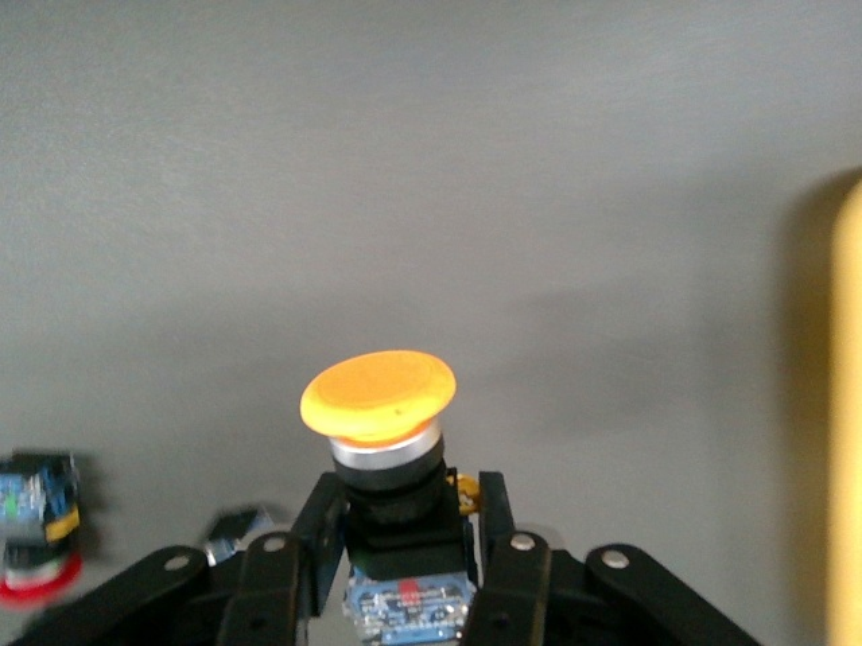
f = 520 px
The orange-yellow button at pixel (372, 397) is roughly 40 mm across.
